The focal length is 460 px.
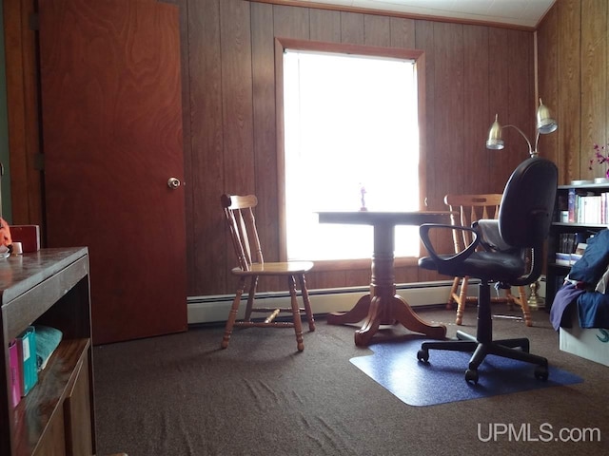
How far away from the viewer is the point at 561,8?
140 inches

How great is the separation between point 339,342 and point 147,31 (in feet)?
6.95

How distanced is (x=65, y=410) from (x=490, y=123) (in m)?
3.58

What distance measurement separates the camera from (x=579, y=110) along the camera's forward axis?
345 cm

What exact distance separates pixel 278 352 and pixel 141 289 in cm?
94

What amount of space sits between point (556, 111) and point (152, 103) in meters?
3.04

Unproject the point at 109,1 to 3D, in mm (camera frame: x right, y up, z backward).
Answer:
(-1104, 1288, -2637)

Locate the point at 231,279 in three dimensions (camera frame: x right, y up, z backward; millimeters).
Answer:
(-493, -351, -3146)

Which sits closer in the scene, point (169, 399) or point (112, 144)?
point (169, 399)

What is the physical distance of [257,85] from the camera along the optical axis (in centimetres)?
318

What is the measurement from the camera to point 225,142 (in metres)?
3.12

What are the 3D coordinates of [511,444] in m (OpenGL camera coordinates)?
(0.65, -0.68, -1.45)

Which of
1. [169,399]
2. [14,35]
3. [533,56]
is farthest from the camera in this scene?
[533,56]

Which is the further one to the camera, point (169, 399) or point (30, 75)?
point (30, 75)

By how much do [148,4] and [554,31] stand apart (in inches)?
119

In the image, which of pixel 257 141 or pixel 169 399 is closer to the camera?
pixel 169 399

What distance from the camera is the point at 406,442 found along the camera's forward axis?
1.46m

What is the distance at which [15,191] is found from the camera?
2527mm

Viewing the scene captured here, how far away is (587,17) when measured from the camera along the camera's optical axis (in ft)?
11.0

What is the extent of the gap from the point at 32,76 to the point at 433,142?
2.69m

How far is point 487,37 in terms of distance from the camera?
3.69m

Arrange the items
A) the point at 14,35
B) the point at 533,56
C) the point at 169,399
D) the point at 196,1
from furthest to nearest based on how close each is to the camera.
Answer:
the point at 533,56, the point at 196,1, the point at 14,35, the point at 169,399

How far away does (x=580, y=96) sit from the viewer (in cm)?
343
